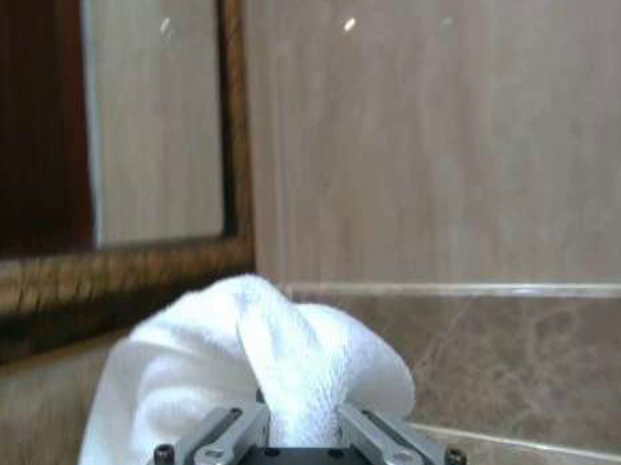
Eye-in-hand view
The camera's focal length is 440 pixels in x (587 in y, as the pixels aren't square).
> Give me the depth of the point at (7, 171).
Looking through the camera, the point at (7, 171) is about 54.4 centimetres away.
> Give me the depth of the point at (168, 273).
Looking through the camera, the point at (168, 273) is about 31.3 centimetres away.
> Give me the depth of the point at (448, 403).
Looking through the camera, the point at (448, 403) is about 42.0 centimetres away.
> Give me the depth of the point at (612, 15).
Looking through the camera, the point at (612, 15) is about 39.7 centimetres away.
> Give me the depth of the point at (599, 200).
Looking through the camera, the point at (599, 200) is about 39.3 centimetres away.
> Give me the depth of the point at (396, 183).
Looking through the camera, the point at (396, 183) is about 46.2 centimetres away.
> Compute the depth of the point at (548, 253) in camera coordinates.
The point at (548, 253) has a depth from the camera of 40.4 centimetres.
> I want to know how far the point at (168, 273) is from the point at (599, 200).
The point at (168, 273) and the point at (599, 200) are 36.0 centimetres apart.
